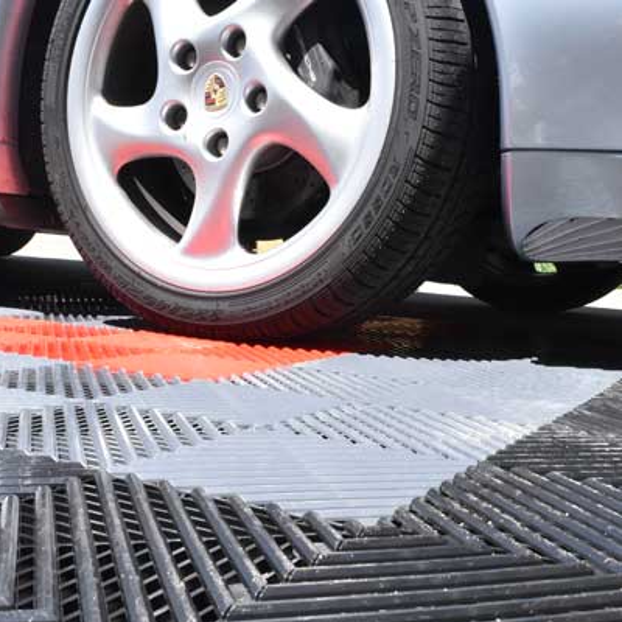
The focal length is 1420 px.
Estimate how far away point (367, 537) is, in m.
1.196
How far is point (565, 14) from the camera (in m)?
1.618
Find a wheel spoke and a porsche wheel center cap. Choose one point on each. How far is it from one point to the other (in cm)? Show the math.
Wheel spoke: pixel (311, 123), depth ≈ 175.3 cm
Porsche wheel center cap: pixel (216, 89), depth ≈ 182.0 cm
Difference in the image plane ≈ 13.1 cm
Depth difference = 182.0 − 175.3 = 6.7 cm
Straight-line distance = √(difference in the image plane² + depth difference²) = √(13.1² + 6.7²) = 14.7 cm
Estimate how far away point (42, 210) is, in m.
2.129
